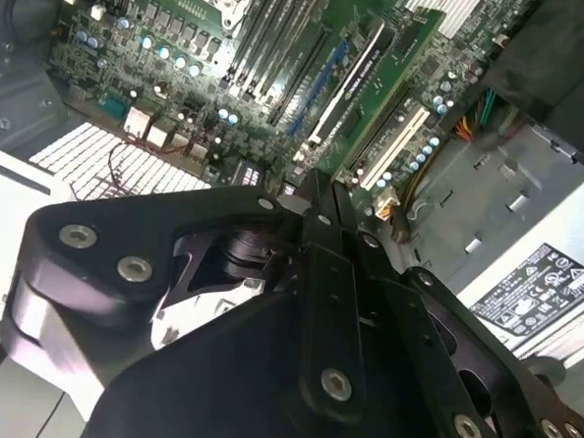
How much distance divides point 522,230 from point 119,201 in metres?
0.219

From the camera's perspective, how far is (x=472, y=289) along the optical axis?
0.791 feet

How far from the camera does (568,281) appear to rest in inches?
9.15

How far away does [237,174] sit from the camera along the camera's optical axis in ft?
1.097

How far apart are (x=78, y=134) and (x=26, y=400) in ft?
5.510

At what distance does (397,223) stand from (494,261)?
0.336 ft

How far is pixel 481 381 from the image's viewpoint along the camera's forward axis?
100 millimetres

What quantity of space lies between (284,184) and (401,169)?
109mm

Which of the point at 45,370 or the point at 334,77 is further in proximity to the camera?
the point at 334,77

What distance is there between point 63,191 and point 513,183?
280 millimetres

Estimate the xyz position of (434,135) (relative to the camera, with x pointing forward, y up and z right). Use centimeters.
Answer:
(33.6, 7.3, 12.4)

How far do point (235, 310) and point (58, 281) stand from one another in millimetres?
33

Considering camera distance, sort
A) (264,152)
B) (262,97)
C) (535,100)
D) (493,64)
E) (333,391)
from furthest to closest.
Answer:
(264,152) → (262,97) → (493,64) → (535,100) → (333,391)

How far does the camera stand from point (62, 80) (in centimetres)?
33.2

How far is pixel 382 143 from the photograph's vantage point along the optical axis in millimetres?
345

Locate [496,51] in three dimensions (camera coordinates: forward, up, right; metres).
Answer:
(0.294, 0.129, 0.158)

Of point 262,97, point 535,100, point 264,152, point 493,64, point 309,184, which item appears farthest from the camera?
point 264,152

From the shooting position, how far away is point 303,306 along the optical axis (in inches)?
3.20

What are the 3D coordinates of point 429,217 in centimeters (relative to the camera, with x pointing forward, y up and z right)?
(31.5, 0.1, 11.2)

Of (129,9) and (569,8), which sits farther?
(129,9)

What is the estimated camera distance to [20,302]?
0.248 ft

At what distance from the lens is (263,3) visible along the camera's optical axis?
0.947 feet

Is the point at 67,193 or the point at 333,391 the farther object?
the point at 67,193
